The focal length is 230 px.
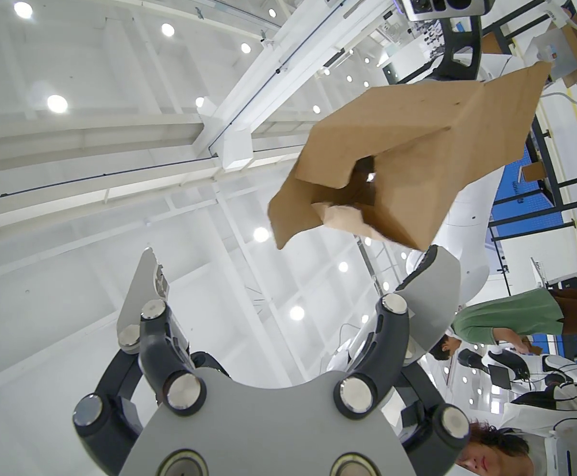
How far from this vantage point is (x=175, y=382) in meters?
0.058

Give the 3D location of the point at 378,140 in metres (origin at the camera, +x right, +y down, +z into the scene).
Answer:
(0.045, -0.050, 0.119)

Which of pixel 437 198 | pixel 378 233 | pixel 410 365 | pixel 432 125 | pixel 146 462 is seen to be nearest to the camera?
pixel 146 462

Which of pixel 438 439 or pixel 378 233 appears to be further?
pixel 378 233

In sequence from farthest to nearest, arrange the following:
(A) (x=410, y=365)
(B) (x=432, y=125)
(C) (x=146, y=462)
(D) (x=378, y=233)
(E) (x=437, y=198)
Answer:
(D) (x=378, y=233) > (E) (x=437, y=198) > (B) (x=432, y=125) > (A) (x=410, y=365) > (C) (x=146, y=462)

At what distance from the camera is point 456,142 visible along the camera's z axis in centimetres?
10.9

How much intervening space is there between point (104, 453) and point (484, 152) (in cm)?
23.0

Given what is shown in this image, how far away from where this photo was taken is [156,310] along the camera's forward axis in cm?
8.2

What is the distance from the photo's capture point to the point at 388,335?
0.074 metres

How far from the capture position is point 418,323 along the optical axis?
88mm

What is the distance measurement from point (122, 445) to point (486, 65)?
42.2cm

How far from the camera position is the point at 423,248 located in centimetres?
15.0

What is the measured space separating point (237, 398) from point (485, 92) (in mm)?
196

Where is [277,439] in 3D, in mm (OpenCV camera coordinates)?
(-3, 46, 50)

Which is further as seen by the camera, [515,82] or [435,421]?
[515,82]

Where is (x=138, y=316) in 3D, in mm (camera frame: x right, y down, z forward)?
(-58, 30, 85)

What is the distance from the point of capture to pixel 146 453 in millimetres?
45

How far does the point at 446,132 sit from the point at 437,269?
6.3cm

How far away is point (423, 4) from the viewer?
0.537 feet

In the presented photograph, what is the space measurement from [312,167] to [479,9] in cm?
16.7

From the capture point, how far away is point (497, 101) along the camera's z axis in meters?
0.137

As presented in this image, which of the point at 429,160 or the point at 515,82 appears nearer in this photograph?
the point at 429,160
